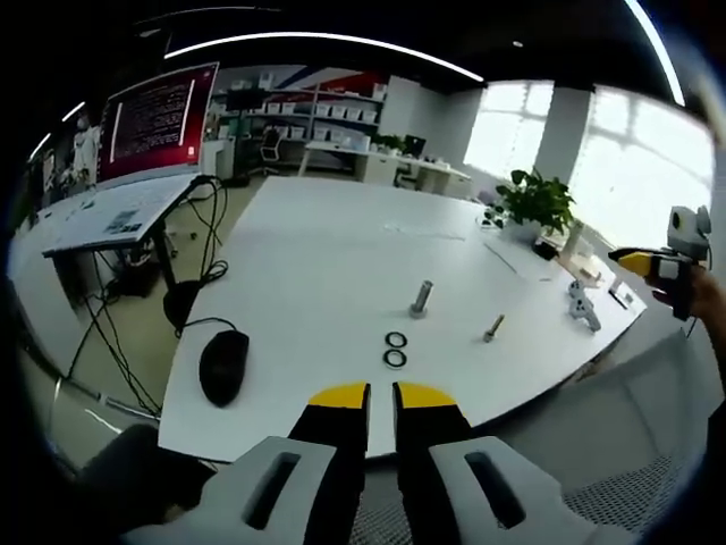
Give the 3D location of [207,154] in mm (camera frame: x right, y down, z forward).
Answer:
(-2344, -1659, 2368)

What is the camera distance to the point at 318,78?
12.200 ft

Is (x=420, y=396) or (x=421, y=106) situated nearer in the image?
(x=420, y=396)

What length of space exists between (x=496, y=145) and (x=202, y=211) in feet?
14.42

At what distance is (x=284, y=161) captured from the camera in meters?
4.30

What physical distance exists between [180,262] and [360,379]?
75.44 inches

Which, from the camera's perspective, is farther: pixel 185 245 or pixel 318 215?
pixel 185 245

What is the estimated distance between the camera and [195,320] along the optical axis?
0.982 ft

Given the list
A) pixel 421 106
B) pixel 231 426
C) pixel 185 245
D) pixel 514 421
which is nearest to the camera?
pixel 231 426

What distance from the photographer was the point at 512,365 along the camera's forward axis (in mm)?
356

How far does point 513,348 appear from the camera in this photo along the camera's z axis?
39.2 cm

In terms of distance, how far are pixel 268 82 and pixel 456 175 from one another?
433.5cm

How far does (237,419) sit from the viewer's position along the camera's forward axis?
0.676 ft

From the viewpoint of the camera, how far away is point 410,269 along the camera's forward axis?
552mm

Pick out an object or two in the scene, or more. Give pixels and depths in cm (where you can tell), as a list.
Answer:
- plant [533, 200]: 87.4 cm
- monitor [157, 110]
- desk [329, 244]: 57.7 cm
- silver-grey threaded stud [421, 299]: 40.9 cm
- black mouse [224, 366]: 23.1 cm
- brass-toned bolt [492, 328]: 38.9 cm

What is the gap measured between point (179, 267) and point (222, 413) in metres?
1.80

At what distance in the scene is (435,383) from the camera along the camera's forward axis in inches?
12.24

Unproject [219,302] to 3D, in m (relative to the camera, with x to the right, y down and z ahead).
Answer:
(-0.270, 0.046, 0.345)
